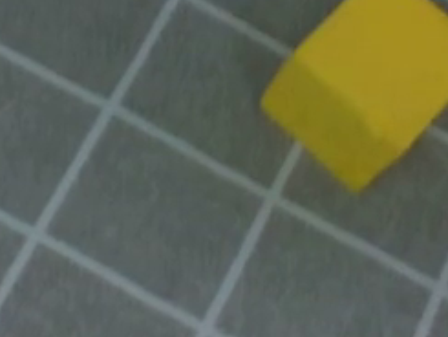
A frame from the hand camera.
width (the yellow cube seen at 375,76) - 49 millimeters
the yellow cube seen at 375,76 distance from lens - 261 millimeters
